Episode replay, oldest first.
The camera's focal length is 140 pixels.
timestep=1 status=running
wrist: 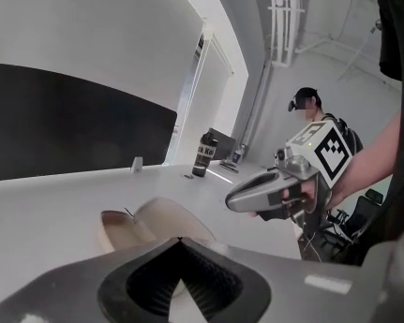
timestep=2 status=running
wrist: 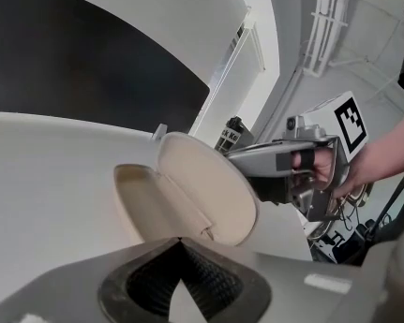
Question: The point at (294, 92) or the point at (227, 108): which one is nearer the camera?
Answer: The point at (227, 108)

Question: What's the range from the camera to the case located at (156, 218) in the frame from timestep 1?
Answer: Approximately 0.237 metres

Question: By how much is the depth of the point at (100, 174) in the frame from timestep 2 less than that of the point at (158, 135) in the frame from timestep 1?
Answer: 0.349 metres

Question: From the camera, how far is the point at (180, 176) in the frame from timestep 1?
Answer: Approximately 0.599 metres

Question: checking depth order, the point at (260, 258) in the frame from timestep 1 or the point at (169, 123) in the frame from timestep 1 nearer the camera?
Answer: The point at (260, 258) in the frame from timestep 1

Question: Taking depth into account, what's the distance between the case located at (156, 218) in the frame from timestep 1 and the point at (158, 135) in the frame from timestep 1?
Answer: Approximately 0.362 metres

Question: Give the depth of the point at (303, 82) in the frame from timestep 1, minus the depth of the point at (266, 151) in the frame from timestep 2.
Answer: 2.427 metres

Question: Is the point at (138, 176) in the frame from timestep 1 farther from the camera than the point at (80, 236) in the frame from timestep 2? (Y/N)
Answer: Y

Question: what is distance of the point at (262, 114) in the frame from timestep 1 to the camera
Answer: Approximately 2.926 metres

